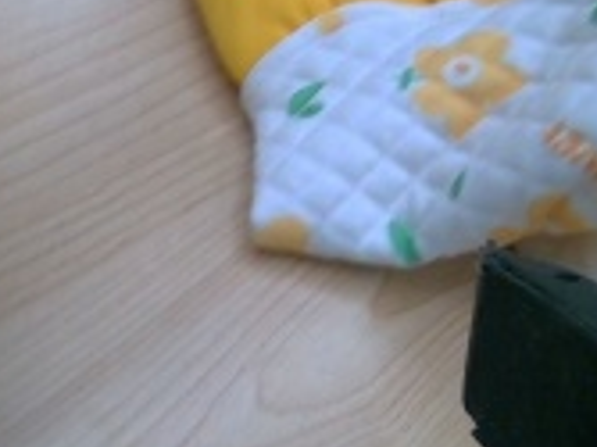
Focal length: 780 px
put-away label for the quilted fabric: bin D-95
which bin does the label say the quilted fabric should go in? the label says it goes in bin D-95.
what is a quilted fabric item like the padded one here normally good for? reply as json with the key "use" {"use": "cushioning or insulating things"}
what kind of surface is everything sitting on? light wood-grain surface
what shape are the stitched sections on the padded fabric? diamonds
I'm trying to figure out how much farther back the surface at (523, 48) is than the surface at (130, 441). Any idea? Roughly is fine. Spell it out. Thirty-seven millimetres.
